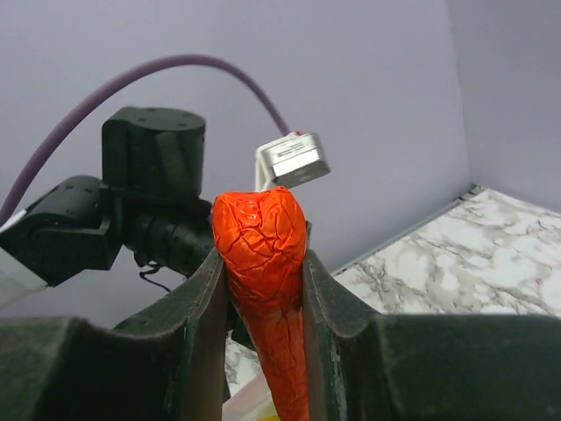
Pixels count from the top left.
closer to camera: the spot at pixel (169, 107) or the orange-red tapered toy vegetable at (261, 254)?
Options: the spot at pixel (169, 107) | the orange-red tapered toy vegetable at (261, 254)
the orange-red tapered toy vegetable at (261, 254)
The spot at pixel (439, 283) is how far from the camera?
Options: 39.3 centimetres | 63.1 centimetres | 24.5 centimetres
63.1 centimetres
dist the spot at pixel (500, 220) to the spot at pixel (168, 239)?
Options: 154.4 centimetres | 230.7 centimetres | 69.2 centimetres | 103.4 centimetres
69.2 centimetres
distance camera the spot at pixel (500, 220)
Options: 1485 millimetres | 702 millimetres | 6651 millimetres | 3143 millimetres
702 millimetres
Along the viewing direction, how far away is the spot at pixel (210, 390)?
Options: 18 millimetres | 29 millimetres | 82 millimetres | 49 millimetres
82 millimetres
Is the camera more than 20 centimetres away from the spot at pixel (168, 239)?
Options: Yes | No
Yes
